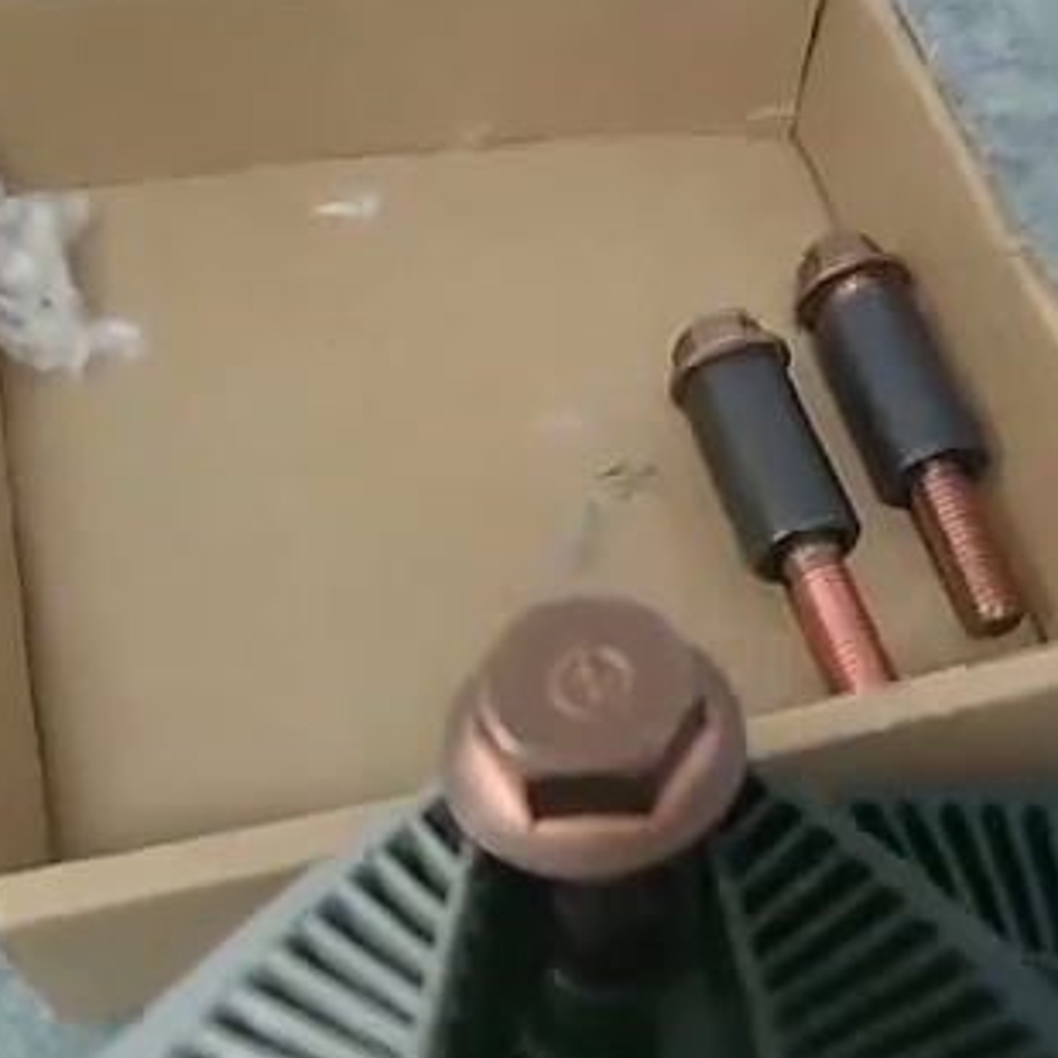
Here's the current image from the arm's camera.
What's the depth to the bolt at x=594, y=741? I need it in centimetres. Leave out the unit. 10.0
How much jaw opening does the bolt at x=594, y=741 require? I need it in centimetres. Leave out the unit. 1.9
